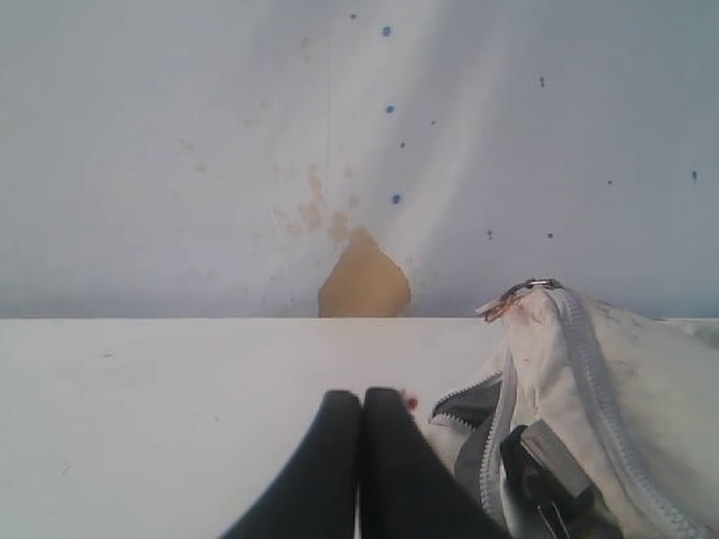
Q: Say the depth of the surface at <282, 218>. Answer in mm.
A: 776
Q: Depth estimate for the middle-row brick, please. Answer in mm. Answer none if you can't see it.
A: none
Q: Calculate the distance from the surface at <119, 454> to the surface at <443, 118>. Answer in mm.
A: 478
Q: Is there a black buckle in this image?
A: Yes
